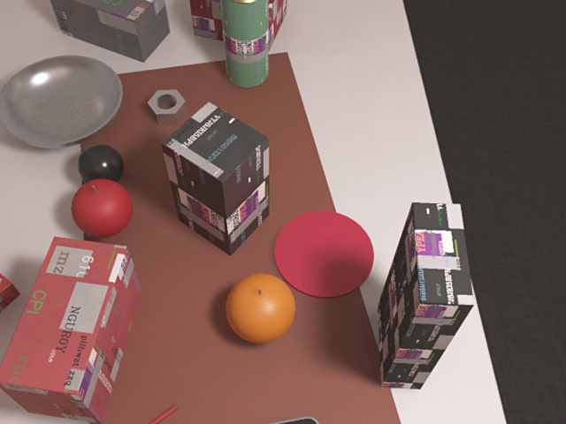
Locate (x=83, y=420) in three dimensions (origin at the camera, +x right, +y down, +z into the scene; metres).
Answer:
(-0.174, 0.183, 0.538)

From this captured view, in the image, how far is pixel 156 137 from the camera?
0.721 m

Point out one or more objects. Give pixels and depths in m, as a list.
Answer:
- nut [166,101]: 0.741 m
- box [72,331]: 0.497 m

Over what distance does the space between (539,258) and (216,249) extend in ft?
3.962

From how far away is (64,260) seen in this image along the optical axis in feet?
1.751

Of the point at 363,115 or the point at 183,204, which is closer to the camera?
the point at 183,204

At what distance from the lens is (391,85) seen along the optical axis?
0.778 m

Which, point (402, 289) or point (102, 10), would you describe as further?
point (102, 10)

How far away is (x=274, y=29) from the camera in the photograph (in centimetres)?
80.7

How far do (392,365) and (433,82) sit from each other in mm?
1577

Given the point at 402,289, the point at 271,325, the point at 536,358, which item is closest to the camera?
the point at 402,289

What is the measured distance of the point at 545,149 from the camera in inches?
70.77

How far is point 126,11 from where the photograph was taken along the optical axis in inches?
29.40

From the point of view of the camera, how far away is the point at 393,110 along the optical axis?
75.4 centimetres

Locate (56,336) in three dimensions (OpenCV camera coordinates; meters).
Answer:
(-0.182, 0.100, 0.495)

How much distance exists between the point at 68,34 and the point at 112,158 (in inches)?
10.47

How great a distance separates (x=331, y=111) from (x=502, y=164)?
1162 mm

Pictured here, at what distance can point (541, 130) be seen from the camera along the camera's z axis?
6.035ft
